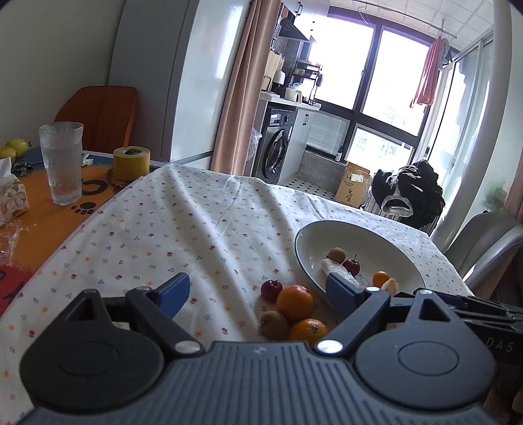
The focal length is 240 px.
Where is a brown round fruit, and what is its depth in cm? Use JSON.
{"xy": [273, 323], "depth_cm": 21.3}
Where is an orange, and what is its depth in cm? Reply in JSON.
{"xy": [295, 301], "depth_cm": 22.7}
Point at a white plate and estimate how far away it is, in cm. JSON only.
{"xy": [316, 238], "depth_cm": 35.0}
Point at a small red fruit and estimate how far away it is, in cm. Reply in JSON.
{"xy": [271, 288], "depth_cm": 25.8}
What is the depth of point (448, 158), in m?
1.425
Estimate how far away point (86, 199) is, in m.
0.338
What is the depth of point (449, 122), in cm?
146.5
